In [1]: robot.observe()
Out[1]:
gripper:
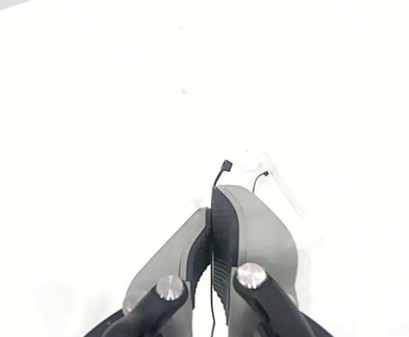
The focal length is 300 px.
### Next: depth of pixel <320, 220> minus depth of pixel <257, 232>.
17.5 centimetres.

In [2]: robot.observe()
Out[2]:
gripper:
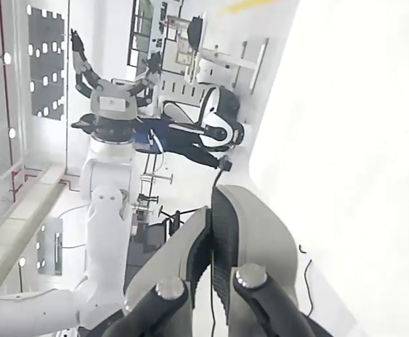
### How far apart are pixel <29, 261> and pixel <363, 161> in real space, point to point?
715.4 centimetres.

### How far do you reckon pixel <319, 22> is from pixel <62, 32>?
768.0 centimetres.

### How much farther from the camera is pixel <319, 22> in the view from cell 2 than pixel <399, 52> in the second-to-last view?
26.8 centimetres.

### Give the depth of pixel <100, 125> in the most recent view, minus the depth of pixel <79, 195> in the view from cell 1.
12.6 centimetres.

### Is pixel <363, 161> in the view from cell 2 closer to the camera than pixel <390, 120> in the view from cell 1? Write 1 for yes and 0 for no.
0

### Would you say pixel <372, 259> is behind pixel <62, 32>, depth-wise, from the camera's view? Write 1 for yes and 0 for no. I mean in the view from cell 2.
0

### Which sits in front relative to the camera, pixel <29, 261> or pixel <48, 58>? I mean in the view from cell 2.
Pixel <29, 261>.

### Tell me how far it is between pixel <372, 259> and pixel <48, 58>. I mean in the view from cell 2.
806.0 centimetres.

